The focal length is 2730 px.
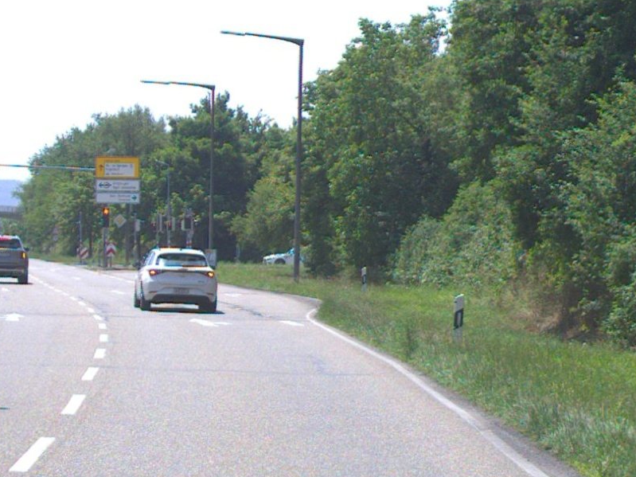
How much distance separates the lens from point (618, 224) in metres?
46.4

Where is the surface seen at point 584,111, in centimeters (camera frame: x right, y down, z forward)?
(489, -232, 5011)

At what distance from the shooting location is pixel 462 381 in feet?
105

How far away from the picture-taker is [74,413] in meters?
24.4

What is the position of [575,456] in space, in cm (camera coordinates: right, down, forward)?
(196, 165, 2080)

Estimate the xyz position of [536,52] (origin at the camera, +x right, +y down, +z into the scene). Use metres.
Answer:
(4.23, -3.58, 53.01)

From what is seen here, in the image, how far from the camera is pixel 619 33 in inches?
2020

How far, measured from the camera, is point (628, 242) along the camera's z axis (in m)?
46.3

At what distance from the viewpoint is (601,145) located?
48.5 metres

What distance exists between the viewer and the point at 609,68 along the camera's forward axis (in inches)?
1951

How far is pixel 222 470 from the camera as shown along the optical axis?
18901mm

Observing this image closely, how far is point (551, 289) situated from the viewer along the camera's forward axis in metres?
63.4
